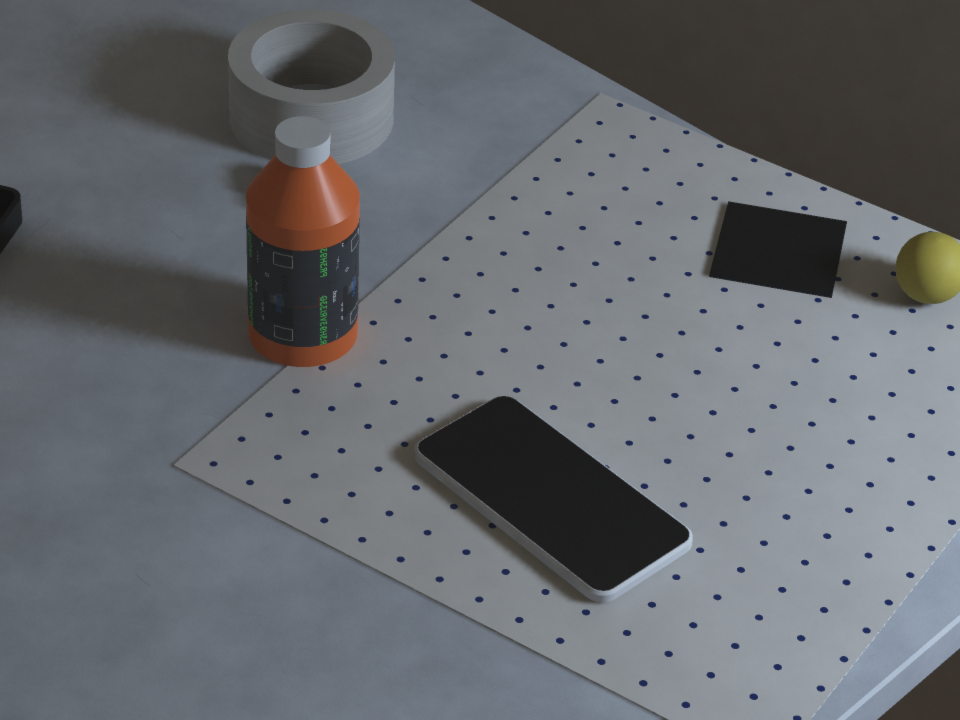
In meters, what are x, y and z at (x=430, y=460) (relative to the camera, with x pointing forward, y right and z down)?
(1.465, -0.027, 0.055)

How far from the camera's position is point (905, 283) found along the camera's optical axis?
1582mm

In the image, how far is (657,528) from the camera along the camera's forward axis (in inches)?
56.39

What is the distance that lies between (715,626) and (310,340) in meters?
0.29

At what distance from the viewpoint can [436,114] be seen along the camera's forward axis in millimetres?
1728

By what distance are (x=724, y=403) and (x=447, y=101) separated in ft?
1.08

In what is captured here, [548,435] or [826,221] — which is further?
[826,221]

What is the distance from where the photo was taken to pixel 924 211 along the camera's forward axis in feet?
6.42

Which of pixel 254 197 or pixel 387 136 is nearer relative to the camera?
pixel 254 197

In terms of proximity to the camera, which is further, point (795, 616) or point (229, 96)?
point (229, 96)

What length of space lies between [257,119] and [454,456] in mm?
310

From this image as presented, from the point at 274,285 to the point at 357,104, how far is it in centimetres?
20.4

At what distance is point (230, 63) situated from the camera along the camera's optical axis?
167.8 cm

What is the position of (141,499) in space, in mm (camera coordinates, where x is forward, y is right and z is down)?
(1446, -182, 75)

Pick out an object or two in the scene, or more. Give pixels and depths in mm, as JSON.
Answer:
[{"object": "phone", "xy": [554, 498], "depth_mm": 1447}, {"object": "bottle", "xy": [302, 250], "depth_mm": 1478}]

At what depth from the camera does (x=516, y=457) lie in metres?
1.47

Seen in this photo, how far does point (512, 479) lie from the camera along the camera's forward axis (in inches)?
57.35

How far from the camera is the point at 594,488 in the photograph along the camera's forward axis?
145.4cm
